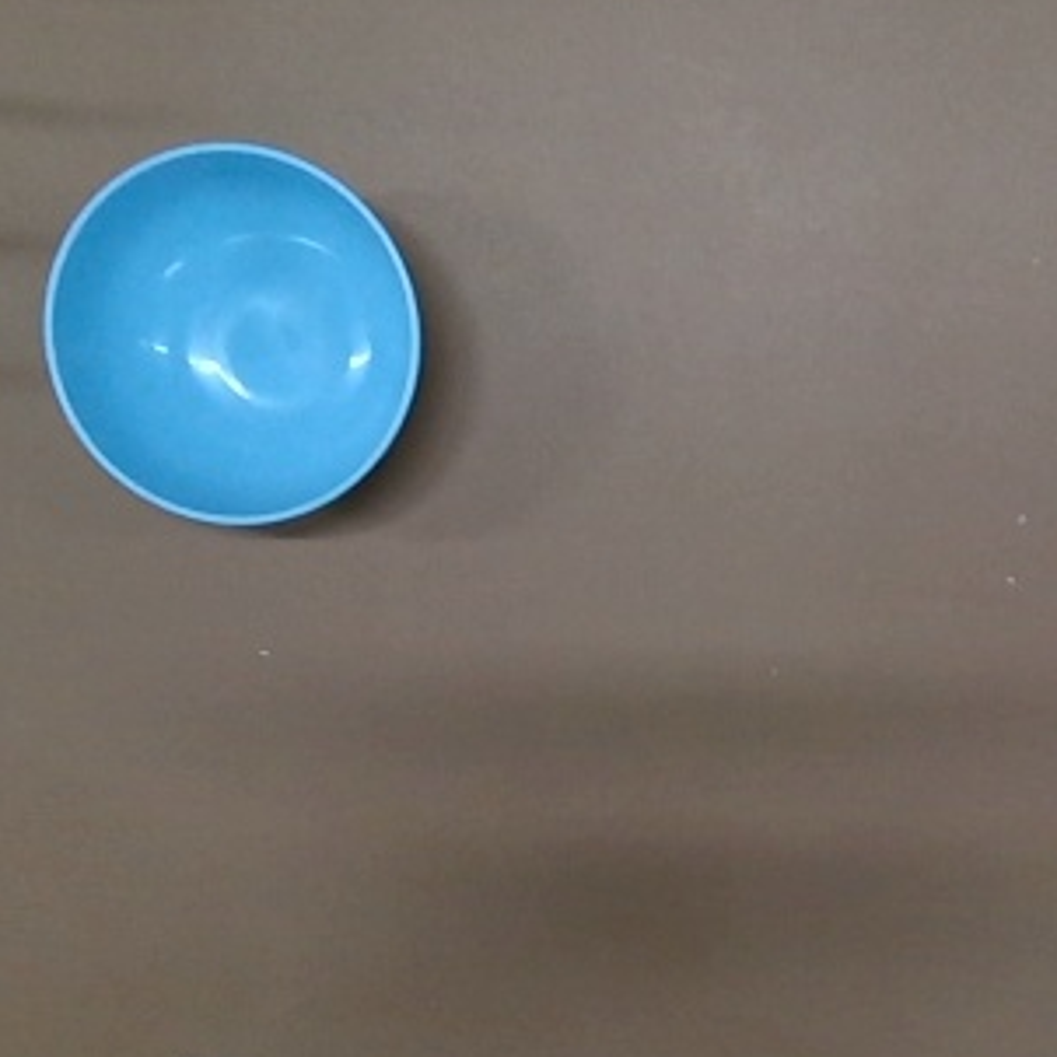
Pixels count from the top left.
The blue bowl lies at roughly 52.5 cm from the camera.
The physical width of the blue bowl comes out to 13.2 cm.
